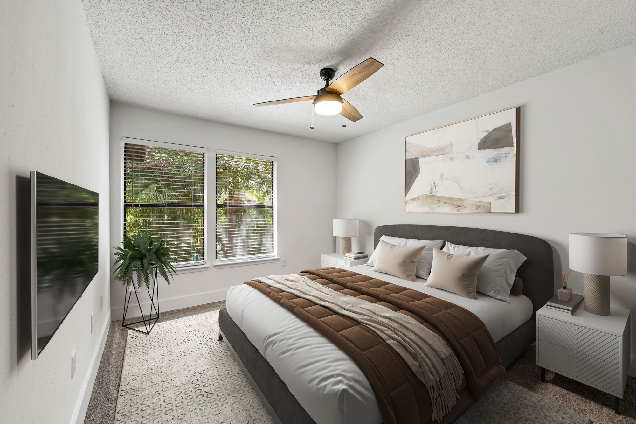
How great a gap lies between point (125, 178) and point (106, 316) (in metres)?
1.60

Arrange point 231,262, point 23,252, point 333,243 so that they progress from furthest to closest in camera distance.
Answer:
point 333,243 → point 231,262 → point 23,252

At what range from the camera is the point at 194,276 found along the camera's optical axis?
3.85 metres

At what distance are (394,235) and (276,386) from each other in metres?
2.75

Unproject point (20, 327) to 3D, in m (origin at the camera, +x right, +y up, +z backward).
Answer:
(-1.02, -0.40, -0.96)

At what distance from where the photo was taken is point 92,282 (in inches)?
86.2

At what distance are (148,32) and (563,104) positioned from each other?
352 centimetres

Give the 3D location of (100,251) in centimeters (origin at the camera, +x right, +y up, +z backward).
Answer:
(-191, -35, -245)

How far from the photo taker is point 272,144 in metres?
4.52

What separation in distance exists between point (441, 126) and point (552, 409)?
289 centimetres

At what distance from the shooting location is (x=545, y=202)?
2.65m

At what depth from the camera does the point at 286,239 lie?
15.4ft

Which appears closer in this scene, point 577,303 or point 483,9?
point 483,9

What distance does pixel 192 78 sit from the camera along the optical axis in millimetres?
2732

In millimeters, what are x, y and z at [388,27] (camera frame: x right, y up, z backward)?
(505, 1330, -2012)

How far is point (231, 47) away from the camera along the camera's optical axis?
2.23 metres

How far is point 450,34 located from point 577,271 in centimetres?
204

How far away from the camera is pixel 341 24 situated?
1974 mm

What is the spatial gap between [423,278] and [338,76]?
2.27 metres

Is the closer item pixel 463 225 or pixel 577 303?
pixel 577 303

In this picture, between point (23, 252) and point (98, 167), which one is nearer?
point (23, 252)

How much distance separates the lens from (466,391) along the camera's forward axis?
1.70 metres

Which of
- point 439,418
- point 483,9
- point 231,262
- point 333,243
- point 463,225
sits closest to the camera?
point 439,418
